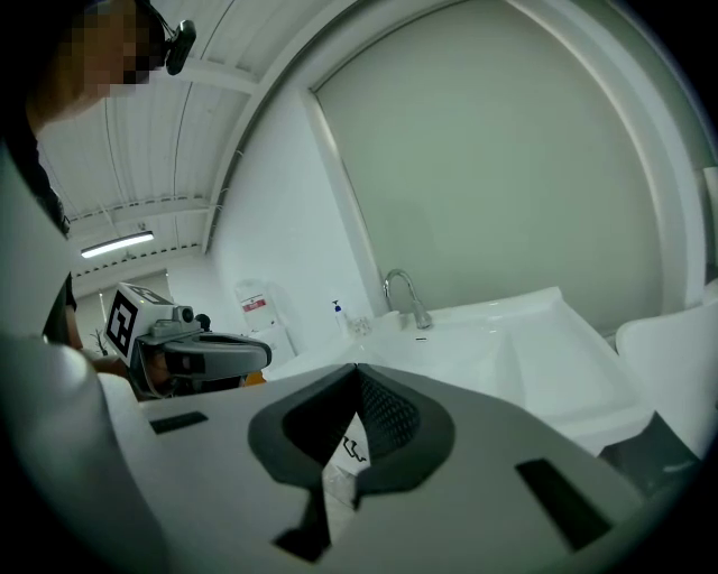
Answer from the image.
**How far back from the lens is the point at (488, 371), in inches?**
The camera is 16.3 inches from the point at (488, 371).

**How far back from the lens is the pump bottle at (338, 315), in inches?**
The camera is 33.5 inches from the pump bottle at (338, 315).

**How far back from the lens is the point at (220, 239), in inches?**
The camera is 90.2 inches from the point at (220, 239).

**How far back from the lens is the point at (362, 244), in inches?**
The camera is 35.9 inches from the point at (362, 244).

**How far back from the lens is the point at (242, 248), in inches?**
The camera is 66.3 inches from the point at (242, 248).

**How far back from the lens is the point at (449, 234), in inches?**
The camera is 27.4 inches from the point at (449, 234).

